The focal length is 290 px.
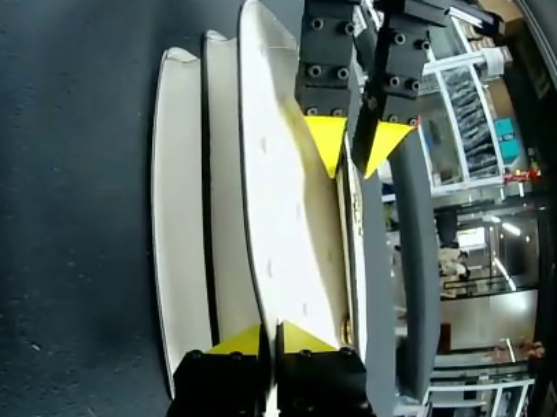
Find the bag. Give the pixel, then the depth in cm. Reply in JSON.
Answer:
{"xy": [288, 205], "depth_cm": 12.8}

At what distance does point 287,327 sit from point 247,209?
4.4cm

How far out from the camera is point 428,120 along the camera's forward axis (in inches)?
107.59

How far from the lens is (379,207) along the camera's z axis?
457 mm

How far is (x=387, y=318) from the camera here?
42.9cm

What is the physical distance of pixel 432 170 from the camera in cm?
256.9

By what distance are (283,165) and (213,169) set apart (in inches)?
1.60

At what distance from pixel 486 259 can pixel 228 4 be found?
5488mm

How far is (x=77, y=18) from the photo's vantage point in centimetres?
9.7

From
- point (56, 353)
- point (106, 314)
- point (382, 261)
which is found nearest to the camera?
point (56, 353)

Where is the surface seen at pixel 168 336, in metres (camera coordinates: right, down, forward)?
(-0.051, 0.060, 0.120)

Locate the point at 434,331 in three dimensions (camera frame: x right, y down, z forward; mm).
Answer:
(704, 546, 1086)

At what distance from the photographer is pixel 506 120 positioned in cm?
192.1

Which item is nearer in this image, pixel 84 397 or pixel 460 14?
pixel 84 397

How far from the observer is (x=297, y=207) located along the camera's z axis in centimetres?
13.4

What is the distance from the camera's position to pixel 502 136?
77.05 inches

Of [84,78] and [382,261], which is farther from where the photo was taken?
[382,261]

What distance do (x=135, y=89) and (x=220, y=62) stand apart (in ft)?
0.189
